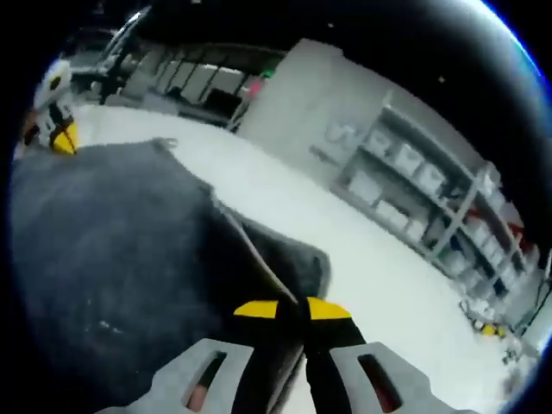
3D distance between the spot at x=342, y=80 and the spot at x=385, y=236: 2.511m
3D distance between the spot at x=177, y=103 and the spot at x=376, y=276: 2.448m
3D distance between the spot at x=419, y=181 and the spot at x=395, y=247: 1.460m
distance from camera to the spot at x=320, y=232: 0.340m
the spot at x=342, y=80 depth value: 2.058m
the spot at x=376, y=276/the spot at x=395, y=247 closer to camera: the spot at x=376, y=276
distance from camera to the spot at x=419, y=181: 1.542m
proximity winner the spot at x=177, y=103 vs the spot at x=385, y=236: the spot at x=385, y=236
